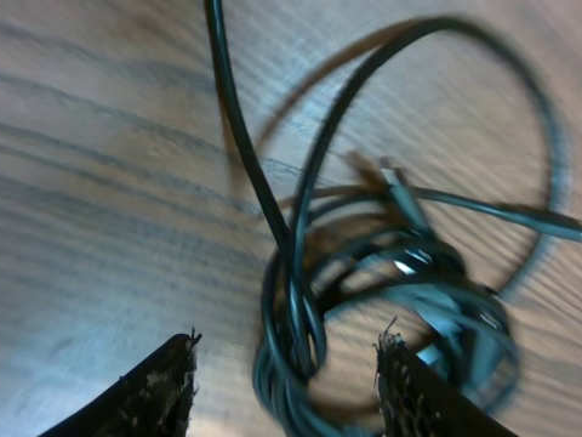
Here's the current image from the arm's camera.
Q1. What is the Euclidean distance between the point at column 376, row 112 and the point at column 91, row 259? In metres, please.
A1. 0.117 metres

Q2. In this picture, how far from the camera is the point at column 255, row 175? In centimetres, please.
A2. 14.2 centimetres

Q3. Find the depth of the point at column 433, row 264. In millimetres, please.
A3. 165 millimetres

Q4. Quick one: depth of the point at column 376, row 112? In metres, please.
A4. 0.148 metres

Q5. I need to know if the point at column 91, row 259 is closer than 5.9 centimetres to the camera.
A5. no

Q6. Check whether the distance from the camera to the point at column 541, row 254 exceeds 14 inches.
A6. no

